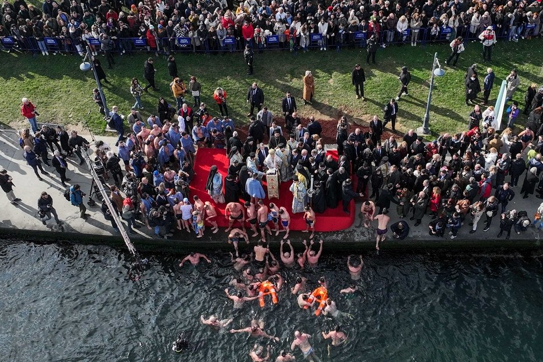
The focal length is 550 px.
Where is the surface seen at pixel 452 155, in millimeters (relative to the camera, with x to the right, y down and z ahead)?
(7011, -1006, 21137)

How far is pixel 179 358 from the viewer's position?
1810 centimetres

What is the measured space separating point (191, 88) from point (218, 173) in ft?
18.8

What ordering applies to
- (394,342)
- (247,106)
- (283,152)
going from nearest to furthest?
(394,342)
(283,152)
(247,106)

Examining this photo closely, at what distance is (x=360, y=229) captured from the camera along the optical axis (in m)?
20.8

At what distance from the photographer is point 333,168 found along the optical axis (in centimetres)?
2045

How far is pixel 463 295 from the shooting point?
62.5ft

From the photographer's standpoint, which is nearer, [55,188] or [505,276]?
[505,276]

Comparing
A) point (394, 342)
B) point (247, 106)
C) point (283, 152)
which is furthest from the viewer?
point (247, 106)

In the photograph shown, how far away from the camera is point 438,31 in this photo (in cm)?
2799

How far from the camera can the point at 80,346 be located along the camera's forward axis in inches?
737

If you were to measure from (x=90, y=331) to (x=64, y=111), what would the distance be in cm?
1204

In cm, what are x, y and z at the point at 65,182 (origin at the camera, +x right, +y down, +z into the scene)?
(-858, 6, 2358)

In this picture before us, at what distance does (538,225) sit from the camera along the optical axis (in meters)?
20.0

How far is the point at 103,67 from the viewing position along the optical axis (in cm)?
2920

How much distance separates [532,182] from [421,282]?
5.79 m

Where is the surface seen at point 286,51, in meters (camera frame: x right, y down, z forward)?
(0.82, -6.76, 29.10)

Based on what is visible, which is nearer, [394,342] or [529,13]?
[394,342]

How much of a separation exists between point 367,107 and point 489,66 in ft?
22.5

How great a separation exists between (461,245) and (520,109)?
8.68 m

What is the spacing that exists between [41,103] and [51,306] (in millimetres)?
11661

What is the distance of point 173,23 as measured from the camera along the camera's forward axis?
28.5 metres

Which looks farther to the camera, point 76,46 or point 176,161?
point 76,46
